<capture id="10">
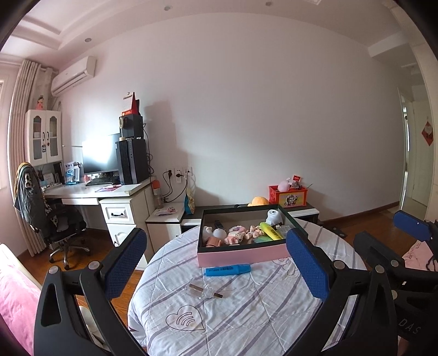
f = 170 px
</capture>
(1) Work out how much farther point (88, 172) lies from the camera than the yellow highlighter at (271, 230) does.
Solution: 100.9 cm
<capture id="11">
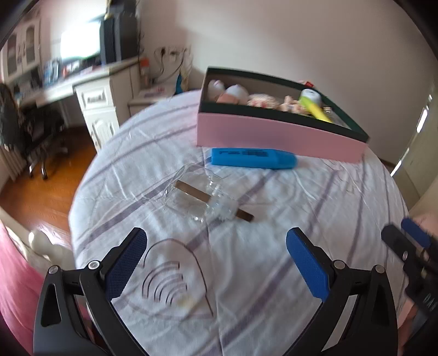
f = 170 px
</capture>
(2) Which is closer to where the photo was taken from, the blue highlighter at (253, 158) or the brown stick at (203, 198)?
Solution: the brown stick
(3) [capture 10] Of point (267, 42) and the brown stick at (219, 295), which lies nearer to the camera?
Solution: the brown stick at (219, 295)
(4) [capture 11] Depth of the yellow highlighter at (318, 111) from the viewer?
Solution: 22.0 cm
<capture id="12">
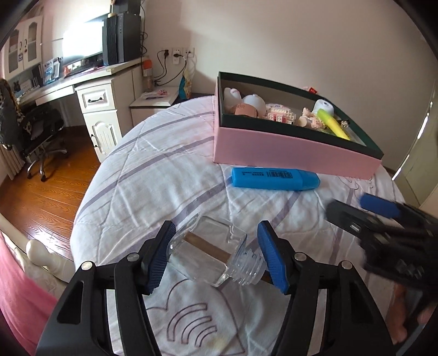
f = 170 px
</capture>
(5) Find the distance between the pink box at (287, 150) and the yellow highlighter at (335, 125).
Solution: 12.5 cm
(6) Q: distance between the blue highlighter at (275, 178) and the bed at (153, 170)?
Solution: 12.3 cm
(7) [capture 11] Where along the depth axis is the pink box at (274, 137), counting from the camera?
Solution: 19.7 cm
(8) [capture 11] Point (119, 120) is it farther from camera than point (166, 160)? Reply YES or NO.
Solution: YES
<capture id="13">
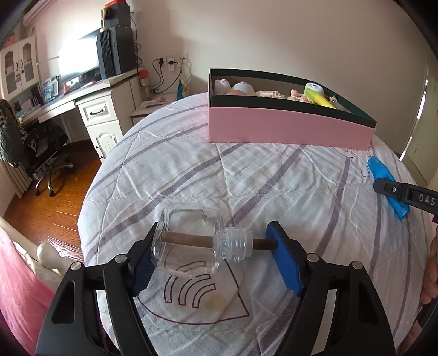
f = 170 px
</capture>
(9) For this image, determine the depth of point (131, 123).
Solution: 102.2 cm
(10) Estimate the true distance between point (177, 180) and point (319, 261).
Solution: 12.7 cm
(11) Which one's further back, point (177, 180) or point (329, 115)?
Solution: point (329, 115)
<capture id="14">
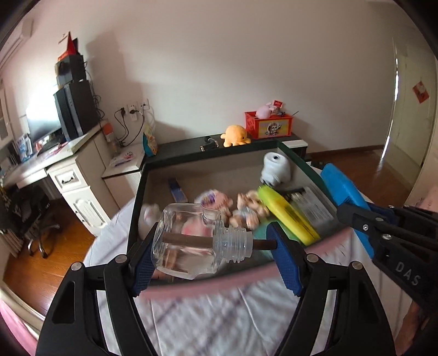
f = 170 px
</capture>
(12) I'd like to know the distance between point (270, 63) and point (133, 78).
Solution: 105.8 cm
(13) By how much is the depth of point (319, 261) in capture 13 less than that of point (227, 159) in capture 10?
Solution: 148.5 cm
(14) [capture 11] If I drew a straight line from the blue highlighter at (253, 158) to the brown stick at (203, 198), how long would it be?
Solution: 7.6 cm
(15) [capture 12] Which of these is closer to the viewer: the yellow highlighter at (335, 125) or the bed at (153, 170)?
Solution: the bed
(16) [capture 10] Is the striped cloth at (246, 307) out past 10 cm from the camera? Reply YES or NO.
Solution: YES
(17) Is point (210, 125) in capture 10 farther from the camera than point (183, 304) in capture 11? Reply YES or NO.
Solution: YES
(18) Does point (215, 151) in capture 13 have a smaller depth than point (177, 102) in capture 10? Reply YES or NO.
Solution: YES
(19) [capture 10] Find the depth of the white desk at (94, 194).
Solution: 108.4 cm
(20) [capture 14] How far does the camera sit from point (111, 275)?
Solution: 5.7 cm
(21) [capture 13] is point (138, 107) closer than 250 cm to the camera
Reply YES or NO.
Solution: YES
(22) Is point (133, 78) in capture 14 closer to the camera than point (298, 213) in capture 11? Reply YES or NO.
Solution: NO
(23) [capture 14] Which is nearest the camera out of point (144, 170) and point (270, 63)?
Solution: point (144, 170)
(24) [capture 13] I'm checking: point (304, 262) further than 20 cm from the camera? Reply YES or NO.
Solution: NO
